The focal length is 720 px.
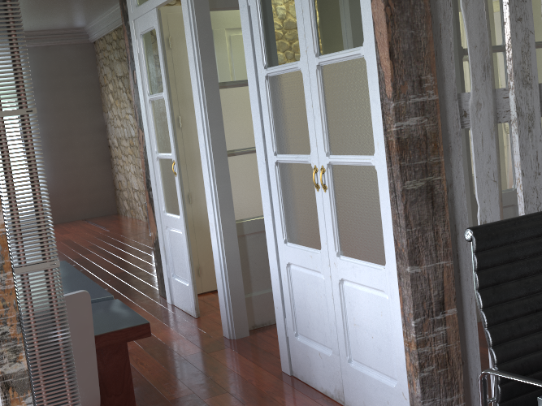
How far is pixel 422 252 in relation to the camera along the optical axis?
7.58 feet

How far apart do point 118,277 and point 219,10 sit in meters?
3.22

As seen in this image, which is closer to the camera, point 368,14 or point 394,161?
point 394,161

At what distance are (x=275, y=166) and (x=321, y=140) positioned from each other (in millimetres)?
501

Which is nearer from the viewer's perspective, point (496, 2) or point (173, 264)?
point (173, 264)

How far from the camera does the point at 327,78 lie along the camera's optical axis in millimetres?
3084

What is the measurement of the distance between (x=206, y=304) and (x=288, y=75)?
101 inches

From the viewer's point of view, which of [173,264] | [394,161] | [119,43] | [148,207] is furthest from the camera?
[119,43]

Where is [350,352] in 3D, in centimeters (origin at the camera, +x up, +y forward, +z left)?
(-68, 329, -36)

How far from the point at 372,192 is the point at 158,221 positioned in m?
2.90

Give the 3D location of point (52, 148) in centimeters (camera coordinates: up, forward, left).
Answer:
(86, 1124, 344)

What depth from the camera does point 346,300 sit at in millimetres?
3233

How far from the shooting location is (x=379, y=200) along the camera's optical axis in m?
2.89

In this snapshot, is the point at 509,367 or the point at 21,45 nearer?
the point at 21,45

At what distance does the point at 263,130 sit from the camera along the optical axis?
367 centimetres

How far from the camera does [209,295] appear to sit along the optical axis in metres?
5.75

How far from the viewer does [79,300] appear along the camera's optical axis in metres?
2.27

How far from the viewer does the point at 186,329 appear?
490 cm

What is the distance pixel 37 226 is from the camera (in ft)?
6.09

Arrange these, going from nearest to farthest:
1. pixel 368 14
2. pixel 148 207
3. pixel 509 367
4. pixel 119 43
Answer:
1. pixel 509 367
2. pixel 368 14
3. pixel 148 207
4. pixel 119 43

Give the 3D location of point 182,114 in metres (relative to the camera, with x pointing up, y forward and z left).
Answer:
(0.69, 5.61, 0.69)

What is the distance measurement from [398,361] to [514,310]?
0.96 meters

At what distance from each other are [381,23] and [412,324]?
955 mm
